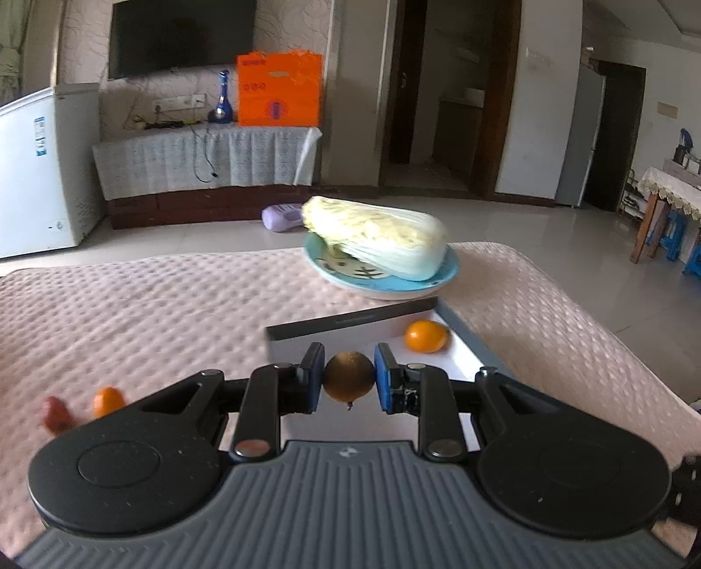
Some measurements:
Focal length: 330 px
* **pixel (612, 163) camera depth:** 2.678 metres
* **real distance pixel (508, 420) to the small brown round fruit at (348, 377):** 0.077 metres
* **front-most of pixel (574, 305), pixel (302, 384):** Pixel (302, 384)
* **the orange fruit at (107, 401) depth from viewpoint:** 0.189 metres
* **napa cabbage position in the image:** (377, 237)
